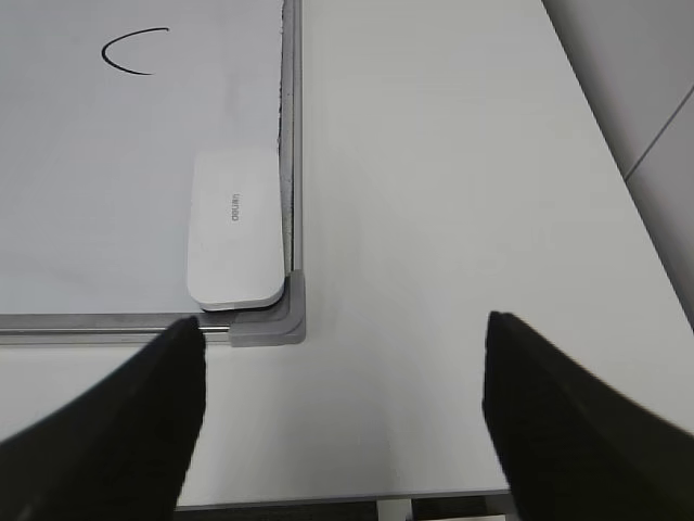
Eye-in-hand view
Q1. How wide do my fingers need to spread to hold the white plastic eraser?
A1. Approx. 61 mm.

